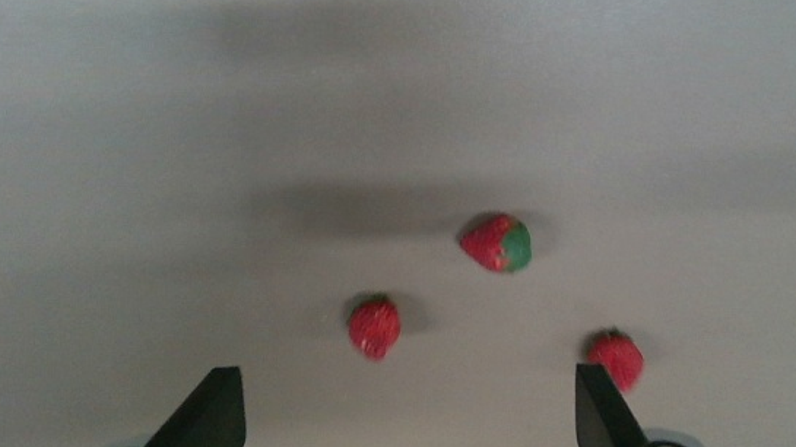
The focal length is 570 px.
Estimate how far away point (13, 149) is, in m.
0.311
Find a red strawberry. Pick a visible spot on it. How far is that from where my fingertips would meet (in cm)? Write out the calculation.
Where the fingertips would meet: pixel (410, 376), depth ≈ 16.4 cm
Red strawberry: pixel (614, 351), depth ≈ 32.2 cm
Forward = object depth - fingertip depth = 32.2 - 16.4 = 15.8 cm
Right of the fingertips ≈ 10.6 cm
Down from the fingertips ≈ 4.4 cm
Straight-line distance = sqrt(forward^2 + right^2 + down^2) = sqrt(15.8^2 + 10.6^2 + 4.4^2) = 19.5 cm
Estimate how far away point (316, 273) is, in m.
0.332
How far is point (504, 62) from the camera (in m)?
0.290
